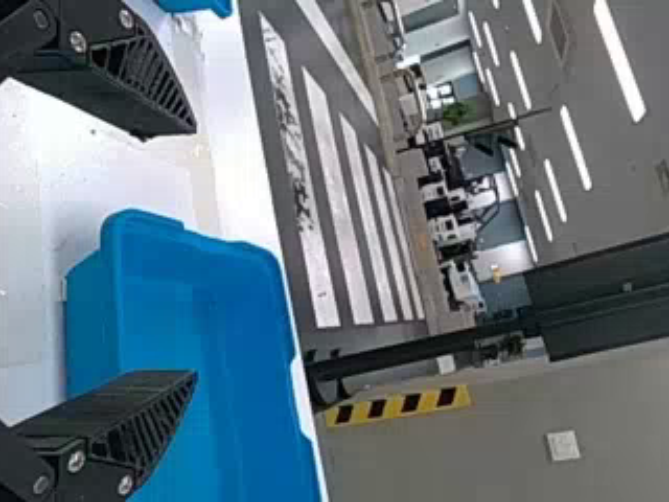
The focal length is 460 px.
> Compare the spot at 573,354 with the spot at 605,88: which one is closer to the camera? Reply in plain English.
Should be the spot at 573,354.
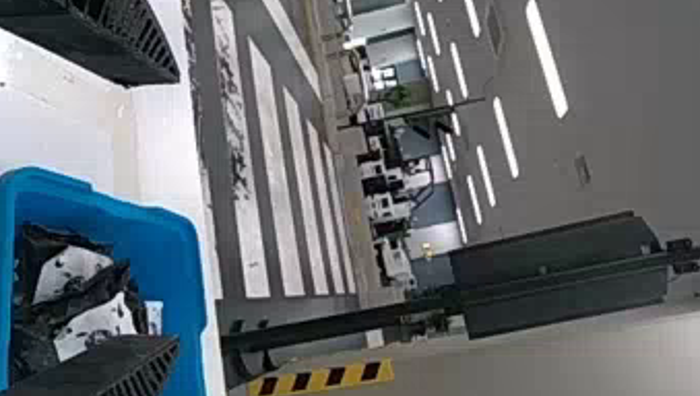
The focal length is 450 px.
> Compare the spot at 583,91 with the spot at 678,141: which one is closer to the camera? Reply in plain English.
Should be the spot at 678,141.
